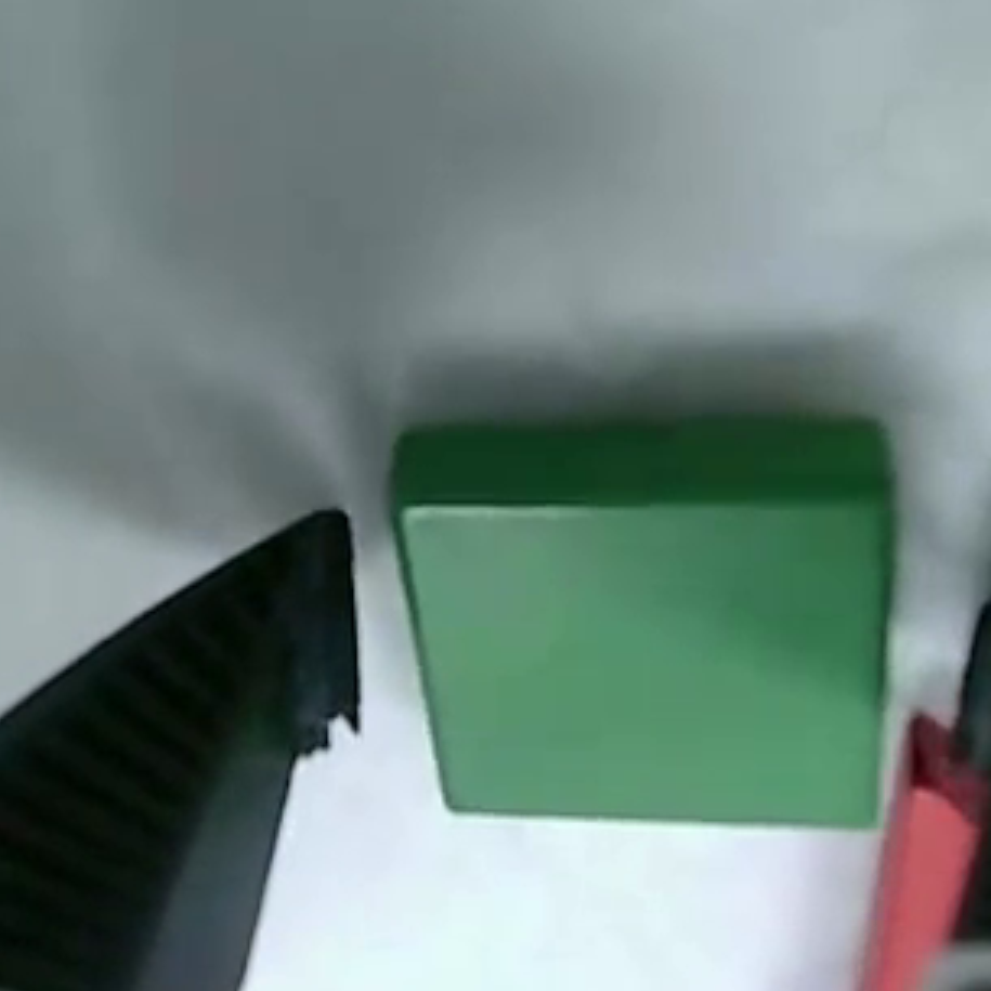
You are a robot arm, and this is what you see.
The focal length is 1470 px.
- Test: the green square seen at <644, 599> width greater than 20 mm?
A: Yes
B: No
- A
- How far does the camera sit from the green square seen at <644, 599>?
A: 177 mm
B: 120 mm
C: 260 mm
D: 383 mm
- B
